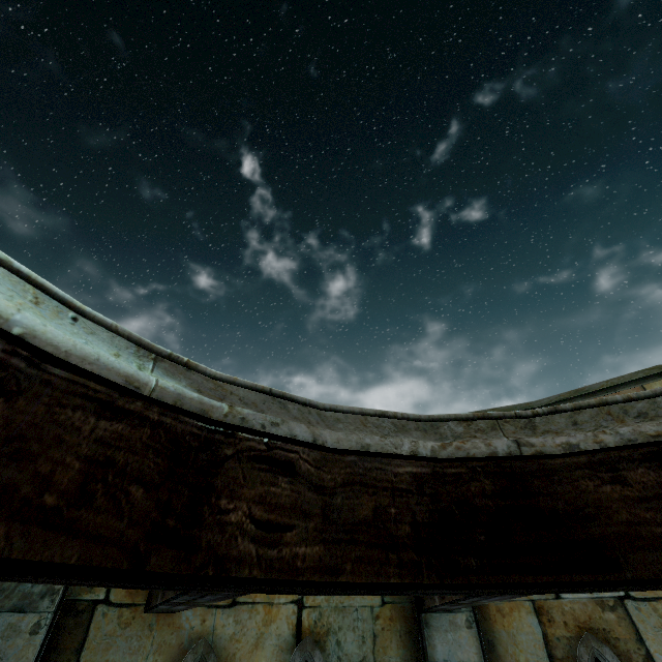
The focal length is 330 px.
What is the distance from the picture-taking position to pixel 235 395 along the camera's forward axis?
51.0 inches

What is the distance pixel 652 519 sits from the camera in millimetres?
1151

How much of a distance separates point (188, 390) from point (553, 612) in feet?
13.0

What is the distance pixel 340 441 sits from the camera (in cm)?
129

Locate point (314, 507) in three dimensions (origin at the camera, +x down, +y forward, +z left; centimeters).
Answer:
(61, 114, 6)

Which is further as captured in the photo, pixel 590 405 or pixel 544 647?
pixel 544 647

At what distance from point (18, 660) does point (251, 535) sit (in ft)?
8.86

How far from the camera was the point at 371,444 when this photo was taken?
4.30ft

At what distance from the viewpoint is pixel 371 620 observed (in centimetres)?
318

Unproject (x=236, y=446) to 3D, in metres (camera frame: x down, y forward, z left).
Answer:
(0.39, 1.12, 0.32)

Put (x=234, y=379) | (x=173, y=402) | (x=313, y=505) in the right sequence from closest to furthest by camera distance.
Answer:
(x=173, y=402) → (x=313, y=505) → (x=234, y=379)

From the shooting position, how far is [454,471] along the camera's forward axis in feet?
4.46

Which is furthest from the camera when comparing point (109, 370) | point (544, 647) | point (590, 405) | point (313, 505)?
point (544, 647)

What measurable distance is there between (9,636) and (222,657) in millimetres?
1551

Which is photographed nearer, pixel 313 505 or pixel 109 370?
pixel 109 370

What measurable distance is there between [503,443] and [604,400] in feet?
1.77

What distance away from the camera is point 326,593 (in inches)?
44.6

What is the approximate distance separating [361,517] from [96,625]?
2895mm

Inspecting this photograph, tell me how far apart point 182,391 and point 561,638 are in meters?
4.03

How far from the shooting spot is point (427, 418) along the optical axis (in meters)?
1.57

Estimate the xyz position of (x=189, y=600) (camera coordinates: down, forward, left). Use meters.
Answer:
(1.27, 1.56, 0.67)

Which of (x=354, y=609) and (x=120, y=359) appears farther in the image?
(x=354, y=609)

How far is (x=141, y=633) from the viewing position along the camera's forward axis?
8.82 ft
